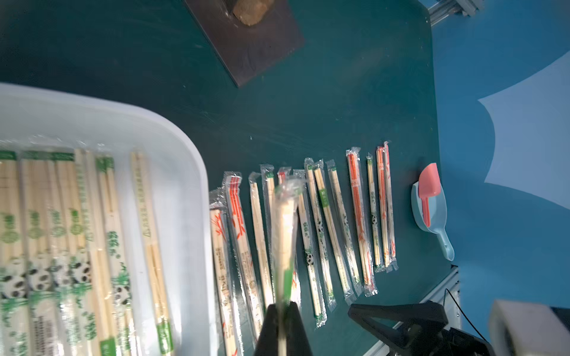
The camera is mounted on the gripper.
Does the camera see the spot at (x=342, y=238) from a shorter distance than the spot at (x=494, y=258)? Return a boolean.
True
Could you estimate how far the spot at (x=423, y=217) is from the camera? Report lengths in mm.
~466 millimeters.
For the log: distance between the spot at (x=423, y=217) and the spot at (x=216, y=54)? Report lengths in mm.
~514 millimeters.
